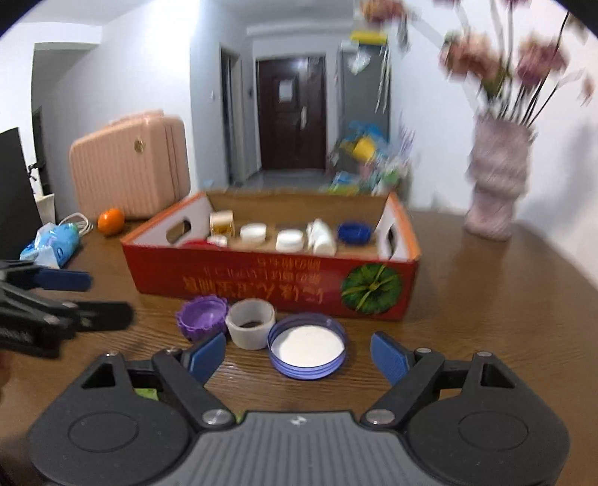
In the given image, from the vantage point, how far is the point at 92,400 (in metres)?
0.050

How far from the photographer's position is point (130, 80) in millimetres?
2052

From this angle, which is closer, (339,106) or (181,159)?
(181,159)

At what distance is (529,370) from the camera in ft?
0.602

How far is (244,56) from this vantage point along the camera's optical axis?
130.59 inches

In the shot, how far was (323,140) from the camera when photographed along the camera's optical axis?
4.308 meters

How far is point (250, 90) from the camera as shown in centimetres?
380.0

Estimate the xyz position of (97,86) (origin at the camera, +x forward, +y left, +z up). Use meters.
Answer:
(2.054, 2.389, 2.168)

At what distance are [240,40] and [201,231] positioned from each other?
4.336m

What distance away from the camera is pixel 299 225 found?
0.456 m

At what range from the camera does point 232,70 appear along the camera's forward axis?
318.8 centimetres

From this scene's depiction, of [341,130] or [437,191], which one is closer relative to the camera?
[437,191]

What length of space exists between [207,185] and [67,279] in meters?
3.051

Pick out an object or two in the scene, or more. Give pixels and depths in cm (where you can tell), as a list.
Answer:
- purple cap [202,315]: 25.3 cm
- black bag [15,195]
- pink suitcase [130,168]: 48.5 cm
- blue-rimmed lid [307,345]: 22.9 cm
- orange [111,220]: 47.8 cm
- red cardboard box [284,285]: 26.1 cm

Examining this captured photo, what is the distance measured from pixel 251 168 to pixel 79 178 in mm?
4113

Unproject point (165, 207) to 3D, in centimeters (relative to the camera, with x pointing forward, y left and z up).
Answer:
(54.7, 29.4, 13.6)

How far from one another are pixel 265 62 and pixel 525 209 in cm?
471.6

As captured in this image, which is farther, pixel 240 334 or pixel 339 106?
pixel 339 106
